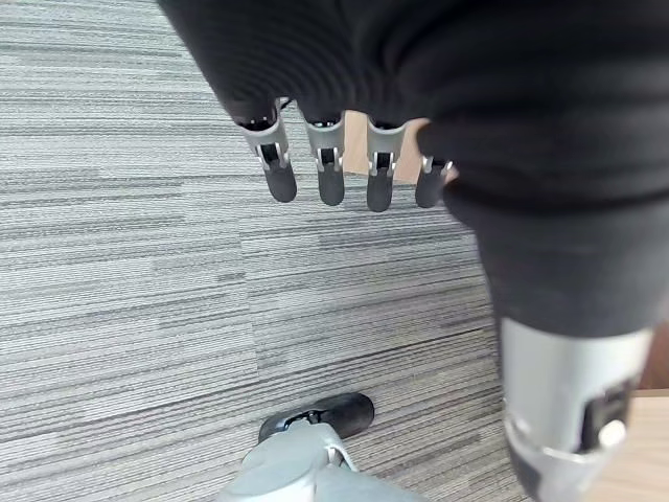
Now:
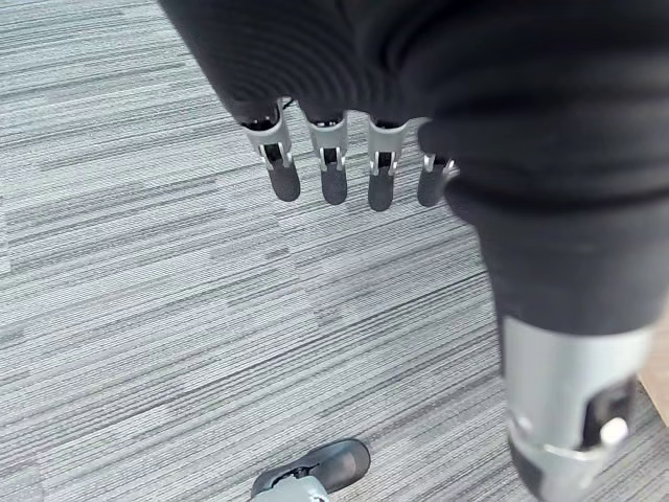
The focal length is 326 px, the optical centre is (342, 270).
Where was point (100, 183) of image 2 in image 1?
[51, 162]
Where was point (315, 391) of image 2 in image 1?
[235, 445]
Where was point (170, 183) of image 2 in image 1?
[130, 177]
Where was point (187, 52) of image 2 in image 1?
[185, 45]
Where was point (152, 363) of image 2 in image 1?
[52, 380]
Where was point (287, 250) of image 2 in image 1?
[243, 275]
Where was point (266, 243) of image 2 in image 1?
[221, 263]
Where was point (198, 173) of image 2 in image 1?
[164, 172]
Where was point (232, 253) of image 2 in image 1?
[179, 268]
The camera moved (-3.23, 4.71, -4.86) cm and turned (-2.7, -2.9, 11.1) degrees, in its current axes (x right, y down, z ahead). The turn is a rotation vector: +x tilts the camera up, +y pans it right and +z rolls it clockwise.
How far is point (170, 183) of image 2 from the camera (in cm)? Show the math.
Match in image 1: (130, 177)
Lens distortion: small
Corrected for the turn = (130, 177) rotated by (2.7, 2.9, -11.1) degrees = (136, 204)
Parallax in x = 136 − 170 = -34 px
Pixels from centre = 136 − 342 = -206 px
Depth = (focal length × move right − pixels from centre × move ahead) / parallax = (326 × (-3.23) − (-206) × (-4.86)) / (-34) = (-1052.98 − 1001.16) / (-34) = -2054.14 / (-34) = 60.4 cm
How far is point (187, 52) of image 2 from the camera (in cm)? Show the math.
Match in image 1: (185, 45)
Lens distortion: small
Corrected for the turn = (185, 45) rotated by (2.7, 2.9, -11.1) degrees = (159, 62)
Parallax in x = 159 − 187 = -28 px
Pixels from centre = 159 − 342 = -183 px
Depth = (focal length × move right − pixels from centre × move ahead) / parallax = (326 × (-3.23) − (-183) × (-4.86)) / (-28) = (-1052.98 − 889.38) / (-28) = -1942.36 / (-28) = 69.4 cm
